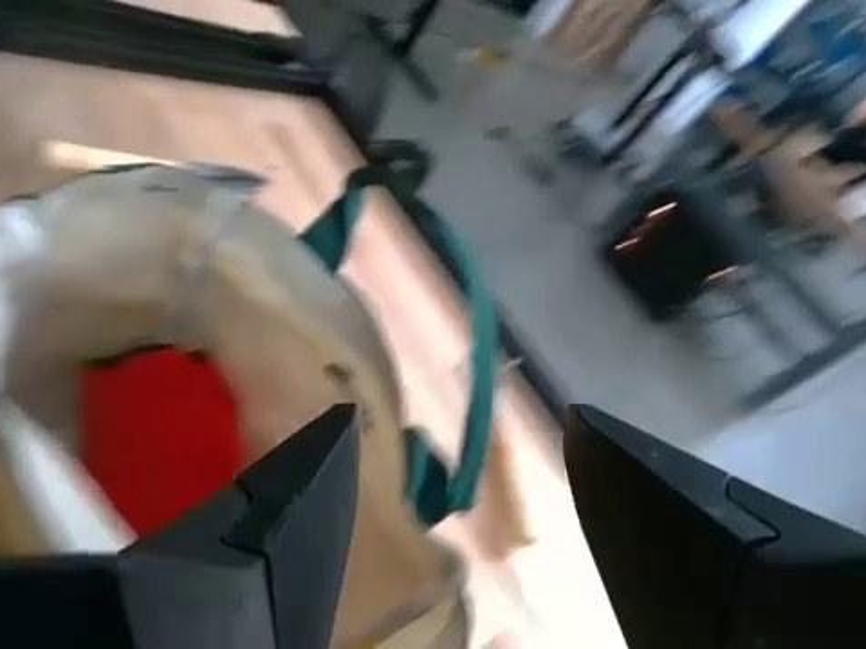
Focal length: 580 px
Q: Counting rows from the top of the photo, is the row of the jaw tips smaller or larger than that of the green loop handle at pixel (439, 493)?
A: smaller
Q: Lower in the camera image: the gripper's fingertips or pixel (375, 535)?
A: pixel (375, 535)
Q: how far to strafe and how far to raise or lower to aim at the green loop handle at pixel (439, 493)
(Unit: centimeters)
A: left by 0.4, down by 5.8
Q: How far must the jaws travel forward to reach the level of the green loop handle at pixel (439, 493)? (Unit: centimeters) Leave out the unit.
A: 5.6
